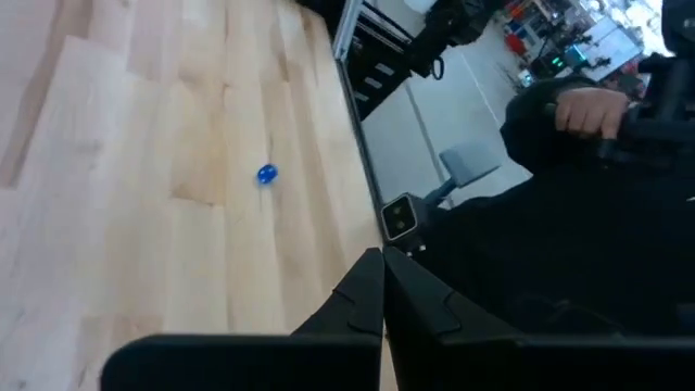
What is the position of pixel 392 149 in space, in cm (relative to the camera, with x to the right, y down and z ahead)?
(26.8, -31.8, 225.5)

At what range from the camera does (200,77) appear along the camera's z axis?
358 mm

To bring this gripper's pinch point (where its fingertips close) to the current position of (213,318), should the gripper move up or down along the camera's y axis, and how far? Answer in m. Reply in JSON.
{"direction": "down", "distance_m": 0.065}

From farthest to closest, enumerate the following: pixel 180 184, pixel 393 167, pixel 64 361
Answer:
pixel 393 167
pixel 180 184
pixel 64 361

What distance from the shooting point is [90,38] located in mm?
299

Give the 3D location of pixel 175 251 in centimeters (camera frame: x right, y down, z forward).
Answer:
(-12.7, 3.8, 25.3)

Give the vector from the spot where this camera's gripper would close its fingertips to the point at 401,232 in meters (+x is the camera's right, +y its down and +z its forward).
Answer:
(0.046, 0.018, 0.279)

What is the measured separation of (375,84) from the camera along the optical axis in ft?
2.477

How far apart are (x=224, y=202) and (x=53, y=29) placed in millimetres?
194

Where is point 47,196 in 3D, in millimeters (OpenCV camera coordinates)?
(-192, -2, 220)

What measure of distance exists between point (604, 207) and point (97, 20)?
0.536 metres

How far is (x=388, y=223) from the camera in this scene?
406mm

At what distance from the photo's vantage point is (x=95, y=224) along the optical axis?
0.229 metres

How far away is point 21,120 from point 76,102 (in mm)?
38

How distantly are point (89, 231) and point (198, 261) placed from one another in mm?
70

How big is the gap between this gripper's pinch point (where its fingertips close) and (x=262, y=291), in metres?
0.196

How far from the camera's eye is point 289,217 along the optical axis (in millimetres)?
337

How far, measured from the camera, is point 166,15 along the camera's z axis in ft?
1.221

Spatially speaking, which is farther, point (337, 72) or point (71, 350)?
point (337, 72)

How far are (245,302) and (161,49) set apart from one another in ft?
0.859

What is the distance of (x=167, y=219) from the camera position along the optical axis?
261 millimetres

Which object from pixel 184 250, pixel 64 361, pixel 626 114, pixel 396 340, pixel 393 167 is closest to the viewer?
pixel 396 340

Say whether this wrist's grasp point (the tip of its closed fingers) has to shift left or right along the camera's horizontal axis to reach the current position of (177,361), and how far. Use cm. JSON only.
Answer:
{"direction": "left", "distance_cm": 2.7}

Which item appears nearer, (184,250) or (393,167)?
(184,250)

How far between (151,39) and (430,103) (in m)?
2.910

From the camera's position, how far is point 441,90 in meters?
3.386

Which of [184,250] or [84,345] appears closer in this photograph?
[84,345]
